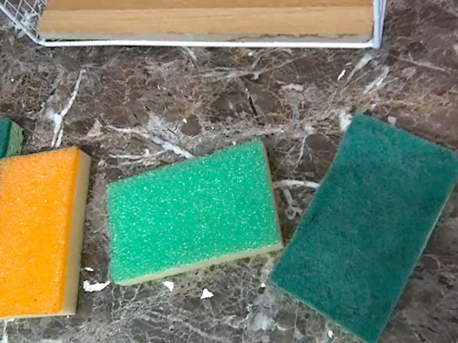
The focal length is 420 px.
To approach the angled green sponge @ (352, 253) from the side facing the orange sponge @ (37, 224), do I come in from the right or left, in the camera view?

Left.

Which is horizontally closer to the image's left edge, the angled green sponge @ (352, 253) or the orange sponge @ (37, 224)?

The orange sponge.

